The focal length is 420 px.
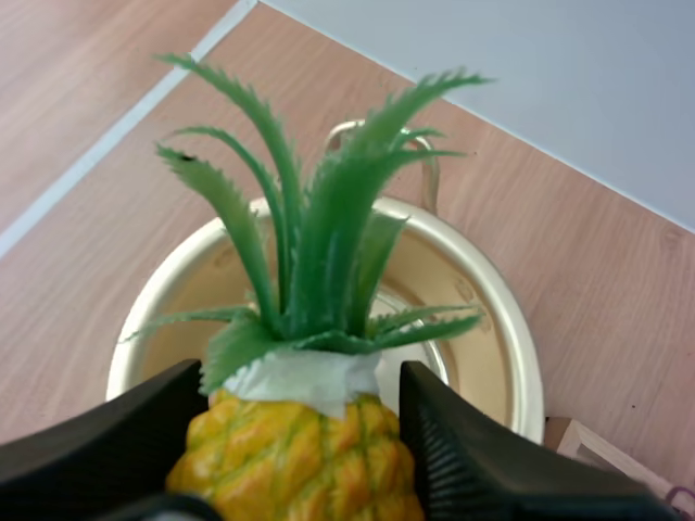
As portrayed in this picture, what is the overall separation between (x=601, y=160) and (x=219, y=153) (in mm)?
240

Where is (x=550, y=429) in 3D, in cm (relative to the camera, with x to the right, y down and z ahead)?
(10.1, 8.4, 21.2)

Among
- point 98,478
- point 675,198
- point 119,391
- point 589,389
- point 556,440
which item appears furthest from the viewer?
point 675,198

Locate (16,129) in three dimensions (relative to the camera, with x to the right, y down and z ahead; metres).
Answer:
(-0.224, -0.090, 0.280)

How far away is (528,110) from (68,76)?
0.314 m

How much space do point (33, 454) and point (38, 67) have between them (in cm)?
33.3

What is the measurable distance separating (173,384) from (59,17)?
1.131 feet

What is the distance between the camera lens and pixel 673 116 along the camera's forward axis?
0.228 metres

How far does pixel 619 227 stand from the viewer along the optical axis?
0.842 feet

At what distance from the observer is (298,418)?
0.295 ft

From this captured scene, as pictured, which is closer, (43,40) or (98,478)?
(98,478)

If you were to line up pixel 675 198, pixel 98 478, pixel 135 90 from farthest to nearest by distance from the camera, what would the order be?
pixel 135 90, pixel 675 198, pixel 98 478

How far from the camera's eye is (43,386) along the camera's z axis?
22.6cm

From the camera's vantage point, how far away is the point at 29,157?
0.273 metres

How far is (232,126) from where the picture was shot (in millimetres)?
280

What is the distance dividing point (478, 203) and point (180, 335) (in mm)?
186

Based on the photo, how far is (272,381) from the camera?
9.7 centimetres

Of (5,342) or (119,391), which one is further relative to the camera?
(5,342)

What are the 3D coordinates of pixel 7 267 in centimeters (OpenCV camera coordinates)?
(-20.4, 0.2, 24.8)

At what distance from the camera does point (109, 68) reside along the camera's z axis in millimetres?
297

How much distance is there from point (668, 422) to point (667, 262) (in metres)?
0.092

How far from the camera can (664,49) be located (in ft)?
0.714
